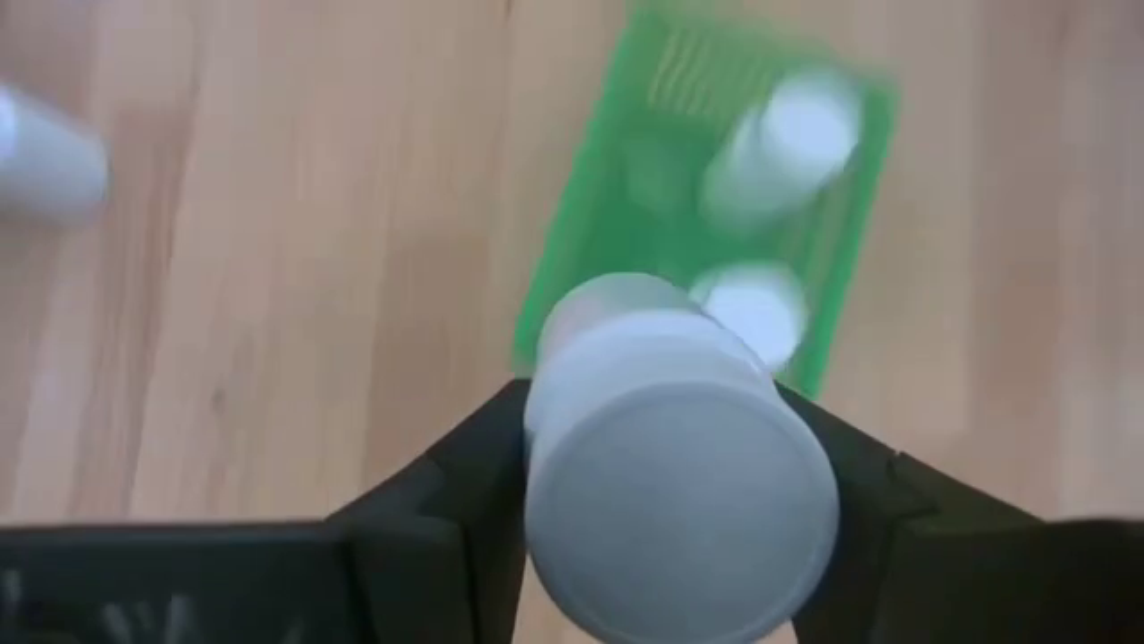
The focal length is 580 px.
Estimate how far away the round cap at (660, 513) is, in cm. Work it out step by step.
True span ≈ 3.8 cm
Opposite edges: (526, 513), (837, 513)
Span in pixels = 837 − 526 = 311 px
Depth = focal length × true span / span in pixels = 580 × 3.8 / 311 = 7.1 cm
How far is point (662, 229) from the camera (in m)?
0.280
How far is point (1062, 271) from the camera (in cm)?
30.0
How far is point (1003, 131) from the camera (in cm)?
30.5
